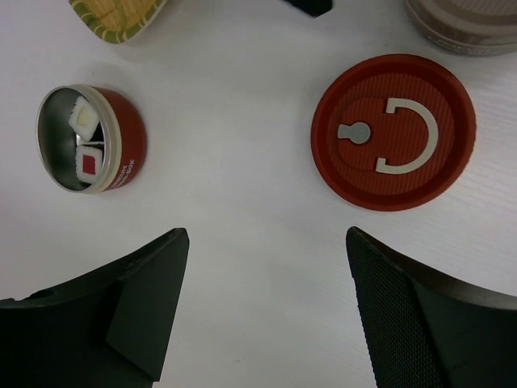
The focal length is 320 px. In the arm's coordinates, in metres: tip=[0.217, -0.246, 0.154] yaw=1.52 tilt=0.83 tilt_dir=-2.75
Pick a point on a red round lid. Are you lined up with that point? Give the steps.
Red round lid: at (393, 133)
Going straight down, the gripper lands at: (336, 195)
Gap right in the image ≈ 0.045 m
Gap up in the image ≈ 0.051 m
Image right, in the arm's axes = (cos(yaw), sin(yaw)) = (cos(1.52), sin(1.52)) = (0.051, 0.999)
Image up, in the arm's axes = (-sin(yaw), cos(yaw)) = (-0.999, 0.051)
Move = gap right · image right + gap up · image up = 0.045 · (0.051, 0.999) + 0.051 · (-0.999, 0.051) = (-0.049, 0.048) m
Goal = tip + move = (0.217, -0.246) + (-0.049, 0.048) = (0.168, -0.198) m
Distance to move = √((-0.049)² + 0.048²) = 0.069 m
Lined up (within 0.02 m)? 0.069 ≥ 0.02, so no
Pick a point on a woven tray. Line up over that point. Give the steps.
Woven tray: at (115, 20)
Going straight down, the gripper lands at: (336, 195)
Gap right in the image ≈ -0.217 m
Gap up in the image ≈ 0.170 m
Image right, in the arm's axes = (cos(yaw), sin(yaw)) = (cos(1.52), sin(1.52)) = (0.051, 0.999)
Image up, in the arm's axes = (-sin(yaw), cos(yaw)) = (-0.999, 0.051)
Move = gap right · image right + gap up · image up = -0.217 · (0.051, 0.999) + 0.170 · (-0.999, 0.051) = (-0.181, -0.208) m
Goal = tip + move = (0.217, -0.246) + (-0.181, -0.208) = (0.036, -0.454) m
Distance to move = √((-0.181)² + (-0.208)²) = 0.276 m
Lined up to begin with (within 0.02 m)? 0.276 ≥ 0.02, so no
